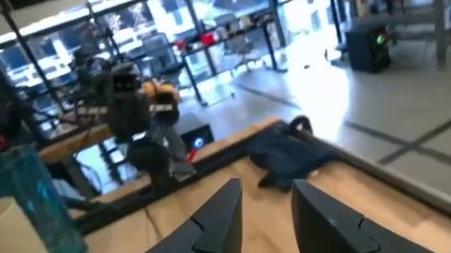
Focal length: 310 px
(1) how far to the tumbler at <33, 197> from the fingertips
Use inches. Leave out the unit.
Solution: 14.3
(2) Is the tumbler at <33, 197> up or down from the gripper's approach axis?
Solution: down
